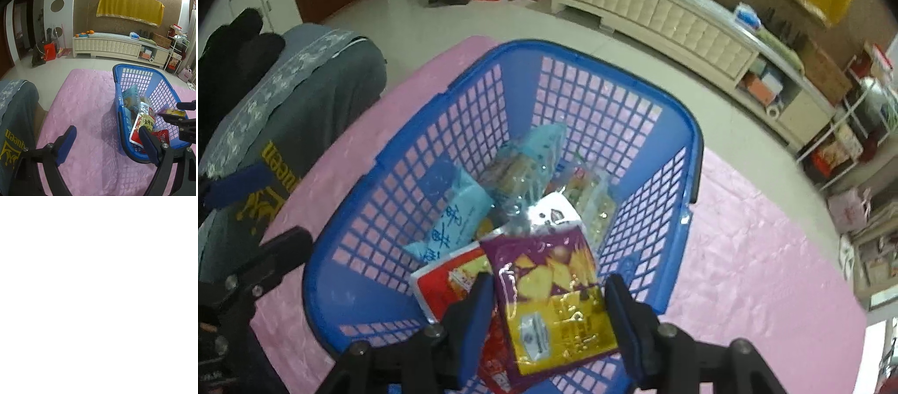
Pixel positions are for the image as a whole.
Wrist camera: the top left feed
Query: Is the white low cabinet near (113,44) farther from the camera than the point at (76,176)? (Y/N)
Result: Y.
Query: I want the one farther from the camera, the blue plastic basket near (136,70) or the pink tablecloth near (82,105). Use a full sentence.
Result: Out of the blue plastic basket near (136,70) and the pink tablecloth near (82,105), the one further from the camera is the pink tablecloth.
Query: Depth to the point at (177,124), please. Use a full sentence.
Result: The point at (177,124) sits 10.9 centimetres from the camera.
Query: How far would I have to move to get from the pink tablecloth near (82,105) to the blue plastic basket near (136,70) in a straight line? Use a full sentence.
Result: The estimated distance from the blue plastic basket near (136,70) to the pink tablecloth near (82,105) is 21.0 centimetres.
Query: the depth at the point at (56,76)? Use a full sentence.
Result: The distance between the lens and the point at (56,76) is 115.4 centimetres.
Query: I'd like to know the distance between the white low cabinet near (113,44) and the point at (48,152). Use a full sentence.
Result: In the real scene, the white low cabinet near (113,44) and the point at (48,152) are separated by 153.9 centimetres, point to point.
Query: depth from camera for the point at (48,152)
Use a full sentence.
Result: Looking through the camera, the point at (48,152) is about 6.1 centimetres away.
